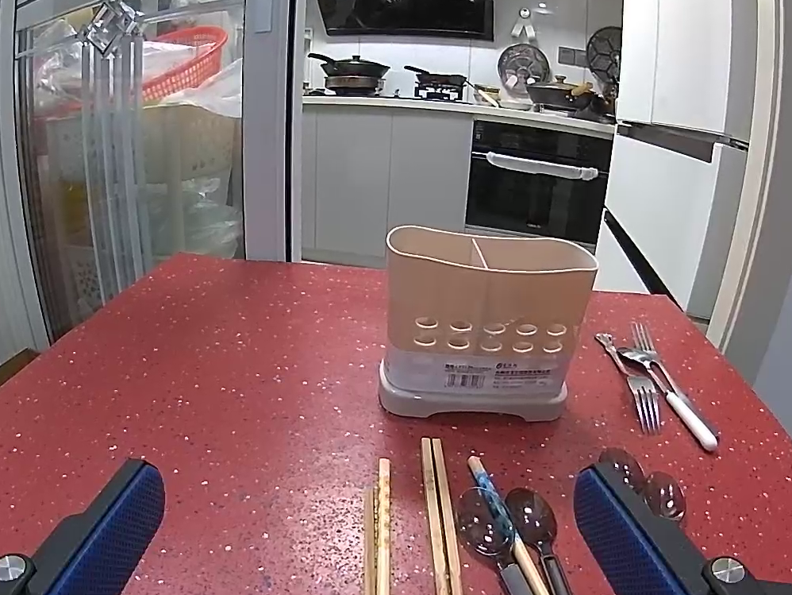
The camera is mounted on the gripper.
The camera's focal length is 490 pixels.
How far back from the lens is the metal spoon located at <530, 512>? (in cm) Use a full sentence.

The camera is separated from the metal spoon located at <530, 512> by 28.1 cm.

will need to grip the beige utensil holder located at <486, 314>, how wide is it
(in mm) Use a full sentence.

In reality, the beige utensil holder located at <486, 314> is 142 mm wide.

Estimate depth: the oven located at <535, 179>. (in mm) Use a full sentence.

The range from the camera to the oven located at <535, 179> is 1829 mm.

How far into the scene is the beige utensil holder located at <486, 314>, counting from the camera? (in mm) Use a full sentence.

The camera is separated from the beige utensil holder located at <486, 314> by 333 mm.

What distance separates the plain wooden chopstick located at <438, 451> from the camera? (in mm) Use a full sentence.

The range from the camera to the plain wooden chopstick located at <438, 451> is 333 mm.

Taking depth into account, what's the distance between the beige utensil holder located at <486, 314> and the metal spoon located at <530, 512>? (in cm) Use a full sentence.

The straight-line distance between the beige utensil holder located at <486, 314> and the metal spoon located at <530, 512> is 13.7 cm.

